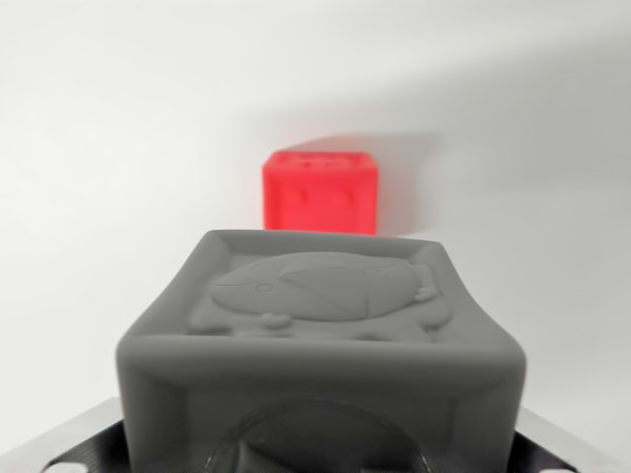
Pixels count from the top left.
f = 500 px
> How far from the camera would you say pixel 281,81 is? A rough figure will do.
Pixel 281,81 sits about 10 inches away.
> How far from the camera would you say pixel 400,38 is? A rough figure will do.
Pixel 400,38 sits about 10 inches away.
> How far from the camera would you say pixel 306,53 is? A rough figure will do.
Pixel 306,53 sits about 10 inches away.
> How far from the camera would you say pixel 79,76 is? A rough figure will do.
Pixel 79,76 sits about 10 inches away.
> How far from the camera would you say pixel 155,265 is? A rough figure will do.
Pixel 155,265 sits about 12 inches away.
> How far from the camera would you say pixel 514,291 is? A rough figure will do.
Pixel 514,291 sits about 12 inches away.
